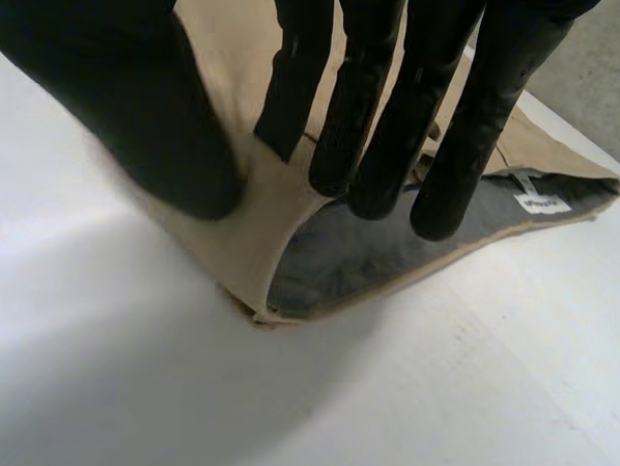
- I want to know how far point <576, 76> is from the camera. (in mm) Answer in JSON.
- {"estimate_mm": 576}
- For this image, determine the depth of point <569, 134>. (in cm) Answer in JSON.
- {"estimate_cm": 56.7}
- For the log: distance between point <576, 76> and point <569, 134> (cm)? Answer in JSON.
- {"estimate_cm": 8.8}
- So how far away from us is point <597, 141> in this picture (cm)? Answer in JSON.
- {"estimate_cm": 57.5}
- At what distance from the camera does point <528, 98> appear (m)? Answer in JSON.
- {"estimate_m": 0.604}
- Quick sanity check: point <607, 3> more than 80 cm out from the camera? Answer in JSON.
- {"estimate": false}
